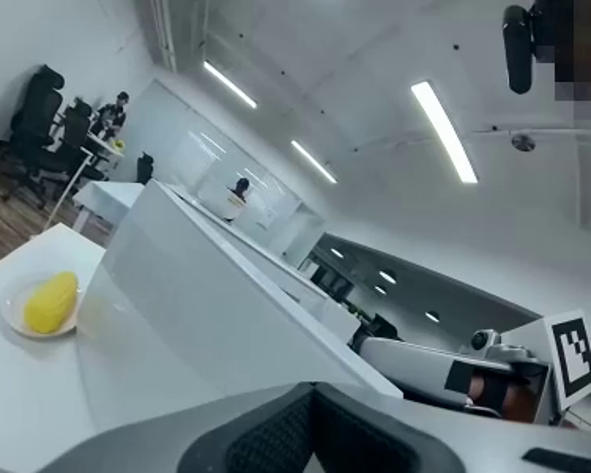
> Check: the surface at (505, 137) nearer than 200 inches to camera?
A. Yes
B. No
A
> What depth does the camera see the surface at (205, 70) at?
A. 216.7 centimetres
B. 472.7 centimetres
B
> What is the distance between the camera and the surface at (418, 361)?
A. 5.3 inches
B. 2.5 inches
A
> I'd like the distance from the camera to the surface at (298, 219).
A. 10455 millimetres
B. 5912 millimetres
B
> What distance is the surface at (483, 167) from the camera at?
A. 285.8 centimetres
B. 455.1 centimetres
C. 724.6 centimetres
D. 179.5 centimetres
A
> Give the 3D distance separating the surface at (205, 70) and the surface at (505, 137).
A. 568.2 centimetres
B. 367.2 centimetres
A
